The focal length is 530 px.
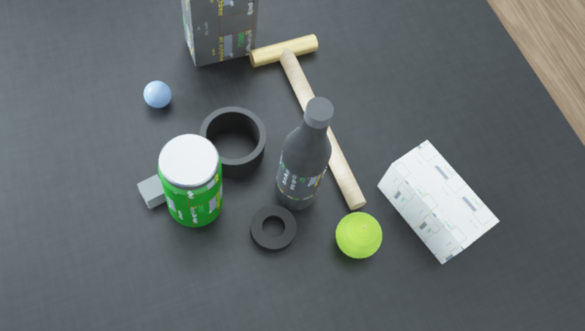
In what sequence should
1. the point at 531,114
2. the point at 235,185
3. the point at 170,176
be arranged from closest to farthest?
the point at 170,176 → the point at 235,185 → the point at 531,114

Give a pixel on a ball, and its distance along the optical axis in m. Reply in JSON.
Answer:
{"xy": [157, 94], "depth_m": 0.772}

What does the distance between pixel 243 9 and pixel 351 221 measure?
13.32 inches

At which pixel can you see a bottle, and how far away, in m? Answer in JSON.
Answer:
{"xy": [305, 156], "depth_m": 0.619}

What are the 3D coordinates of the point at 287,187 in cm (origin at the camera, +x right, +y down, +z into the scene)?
(-0.7, 2.9, 69.7)

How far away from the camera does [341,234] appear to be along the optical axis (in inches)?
27.73

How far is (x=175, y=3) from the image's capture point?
893mm

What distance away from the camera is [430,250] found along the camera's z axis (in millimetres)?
754

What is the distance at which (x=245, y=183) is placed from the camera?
2.517 feet

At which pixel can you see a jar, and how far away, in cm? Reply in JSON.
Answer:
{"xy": [192, 179], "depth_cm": 60.6}

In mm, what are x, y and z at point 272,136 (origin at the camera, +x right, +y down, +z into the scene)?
(-30, -44, 805)

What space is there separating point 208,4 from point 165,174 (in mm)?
263

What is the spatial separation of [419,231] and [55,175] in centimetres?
51.9

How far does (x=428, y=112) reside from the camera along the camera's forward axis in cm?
85.6

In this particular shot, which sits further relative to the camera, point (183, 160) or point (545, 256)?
point (545, 256)

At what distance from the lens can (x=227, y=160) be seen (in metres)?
0.727

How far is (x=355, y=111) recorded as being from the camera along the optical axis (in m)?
0.841

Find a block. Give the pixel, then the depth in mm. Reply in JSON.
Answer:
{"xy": [152, 191], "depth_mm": 715}

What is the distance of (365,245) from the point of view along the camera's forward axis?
69.4 centimetres

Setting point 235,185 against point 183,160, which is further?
point 235,185

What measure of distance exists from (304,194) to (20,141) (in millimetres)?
415
